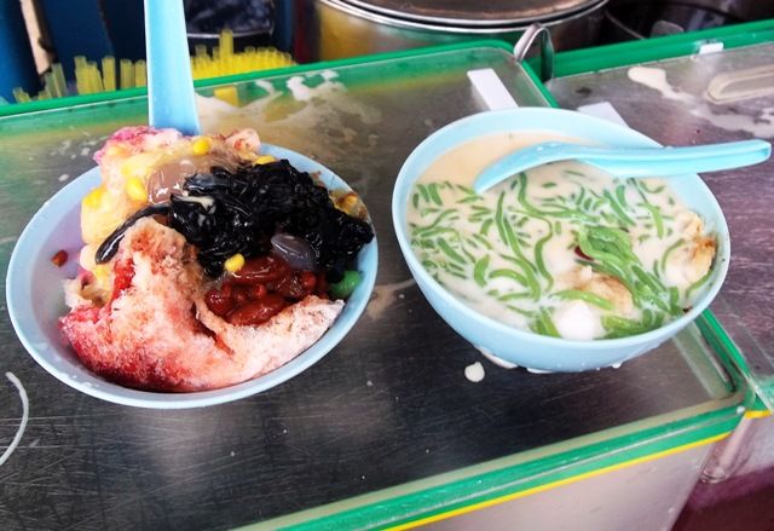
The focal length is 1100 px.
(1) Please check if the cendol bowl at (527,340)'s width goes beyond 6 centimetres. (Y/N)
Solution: Y
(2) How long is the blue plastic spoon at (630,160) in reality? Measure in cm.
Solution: Around 13.0 centimetres
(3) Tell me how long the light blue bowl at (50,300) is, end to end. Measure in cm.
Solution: Around 14.5 centimetres
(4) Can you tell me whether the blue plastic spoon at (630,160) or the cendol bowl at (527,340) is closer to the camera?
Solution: The cendol bowl
